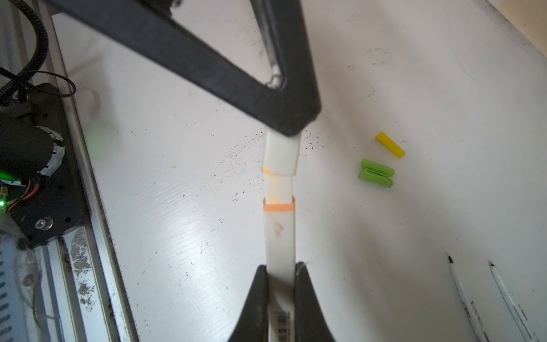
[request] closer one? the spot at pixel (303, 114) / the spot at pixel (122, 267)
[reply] spot at pixel (303, 114)
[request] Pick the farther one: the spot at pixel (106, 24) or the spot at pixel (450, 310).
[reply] spot at pixel (450, 310)
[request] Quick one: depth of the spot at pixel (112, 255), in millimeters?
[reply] 224
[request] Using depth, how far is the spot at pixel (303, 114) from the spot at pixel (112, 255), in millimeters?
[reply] 284
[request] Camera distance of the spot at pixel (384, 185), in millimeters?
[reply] 251
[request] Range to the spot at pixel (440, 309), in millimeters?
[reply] 220
